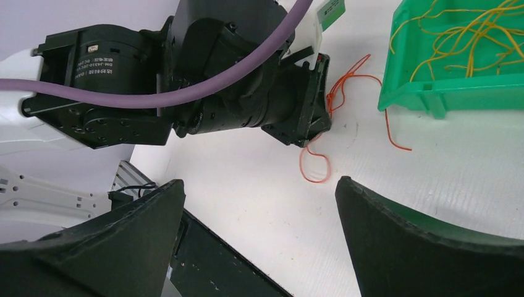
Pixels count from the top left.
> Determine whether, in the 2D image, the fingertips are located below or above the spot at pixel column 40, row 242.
Above.
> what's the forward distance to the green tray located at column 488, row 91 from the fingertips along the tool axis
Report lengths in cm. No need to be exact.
9 cm.
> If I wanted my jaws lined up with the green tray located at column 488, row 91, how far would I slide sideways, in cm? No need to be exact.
Right: 18 cm.
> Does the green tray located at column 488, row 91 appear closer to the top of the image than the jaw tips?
Yes.
